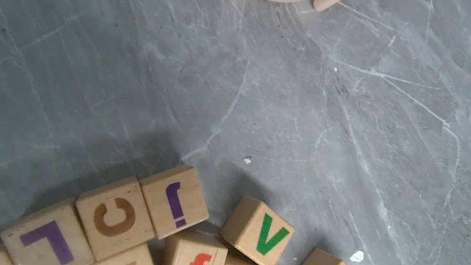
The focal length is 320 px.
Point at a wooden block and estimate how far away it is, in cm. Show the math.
Position in the image: (173, 193)
Edges: (166, 171), (184, 229)
Apparent size = √((184 - 166)² + (229 - 171)²) = 61 px
Real size ≈ 3.0 cm
Depth = focal length × real size / apparent size = 320 × 3.0 / 61 = 15.7 cm
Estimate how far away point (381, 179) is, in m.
0.254
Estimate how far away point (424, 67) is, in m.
0.266
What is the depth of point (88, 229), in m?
0.148
